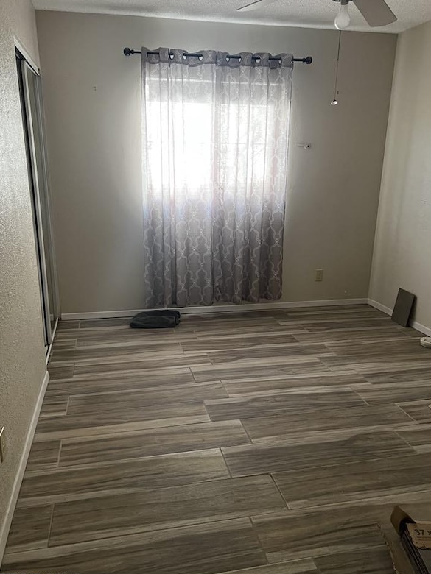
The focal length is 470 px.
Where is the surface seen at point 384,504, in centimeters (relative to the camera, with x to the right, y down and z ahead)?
(73, 94, 201)

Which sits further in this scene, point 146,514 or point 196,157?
point 196,157

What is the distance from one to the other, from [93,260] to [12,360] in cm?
228

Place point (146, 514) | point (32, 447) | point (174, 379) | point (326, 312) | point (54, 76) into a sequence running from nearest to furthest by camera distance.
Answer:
point (146, 514) < point (32, 447) < point (174, 379) < point (54, 76) < point (326, 312)

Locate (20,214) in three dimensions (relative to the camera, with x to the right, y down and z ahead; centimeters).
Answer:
(-99, -37, 239)

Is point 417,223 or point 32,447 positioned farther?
point 417,223

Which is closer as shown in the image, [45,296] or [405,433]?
[405,433]

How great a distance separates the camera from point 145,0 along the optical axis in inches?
139

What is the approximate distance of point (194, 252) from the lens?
434cm

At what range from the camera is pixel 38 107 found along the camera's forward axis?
12.3 ft

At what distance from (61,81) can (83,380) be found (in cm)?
249

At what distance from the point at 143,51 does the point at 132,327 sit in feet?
7.59

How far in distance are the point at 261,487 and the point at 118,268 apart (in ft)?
8.92

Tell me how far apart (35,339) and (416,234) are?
3.30 meters

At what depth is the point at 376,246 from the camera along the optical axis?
482cm

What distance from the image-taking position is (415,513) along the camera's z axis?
1.78 m

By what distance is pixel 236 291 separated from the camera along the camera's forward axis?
4500mm

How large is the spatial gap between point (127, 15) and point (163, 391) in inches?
120

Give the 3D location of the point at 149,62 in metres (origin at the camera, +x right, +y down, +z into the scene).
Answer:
(-0.54, -1.86, 3.90)

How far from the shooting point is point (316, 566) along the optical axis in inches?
66.9

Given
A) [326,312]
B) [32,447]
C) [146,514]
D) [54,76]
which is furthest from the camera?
[326,312]

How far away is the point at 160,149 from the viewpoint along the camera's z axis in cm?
406

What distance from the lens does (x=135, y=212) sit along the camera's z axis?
426 cm
